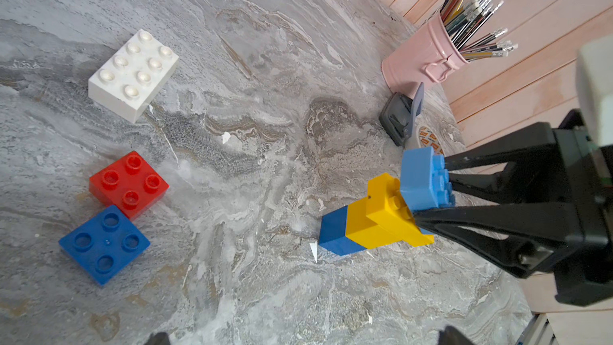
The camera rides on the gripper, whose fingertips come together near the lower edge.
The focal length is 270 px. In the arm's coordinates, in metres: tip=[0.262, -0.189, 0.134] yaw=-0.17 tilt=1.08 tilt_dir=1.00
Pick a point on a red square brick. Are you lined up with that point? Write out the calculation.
Red square brick: at (126, 185)
Going straight down, the gripper lands at: (199, 339)
Offset right in the picture ≈ -0.066 m
Offset up in the picture ≈ 0.081 m
Picture right, in the arm's axes = (cos(yaw), sin(yaw)) = (cos(-0.17), sin(-0.17)) = (0.986, -0.169)
Picture up, in the arm's axes = (-sin(yaw), cos(yaw)) = (0.169, 0.986)
Move = offset right * picture right + offset up * picture up = -0.066 * (0.986, -0.169) + 0.081 * (0.169, 0.986) = (-0.051, 0.091) m
Target = tip + move = (0.262, -0.189) + (-0.051, 0.091) = (0.211, -0.098) m
Distance to move = sqrt((-0.051)^2 + 0.091^2) = 0.104 m
Lined up (within 0.02 m)? 0.104 >= 0.02, so no
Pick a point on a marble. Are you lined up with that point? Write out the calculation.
Marble: at (300, 339)
Going straight down, the gripper lands at: (199, 339)
Offset right in the picture ≈ 0.083 m
Offset up in the picture ≈ -0.001 m
Picture right, in the arm's axes = (cos(yaw), sin(yaw)) = (cos(-0.17), sin(-0.17)) = (0.986, -0.169)
Picture up, in the arm's axes = (-sin(yaw), cos(yaw)) = (0.169, 0.986)
Move = offset right * picture right + offset up * picture up = 0.083 * (0.986, -0.169) + (-0.001) * (0.169, 0.986) = (0.082, -0.015) m
Target = tip + move = (0.262, -0.189) + (0.082, -0.015) = (0.344, -0.204) m
Distance to move = sqrt(0.082^2 + (-0.015)^2) = 0.083 m
Lined up (within 0.02 m)? 0.083 >= 0.02, so no
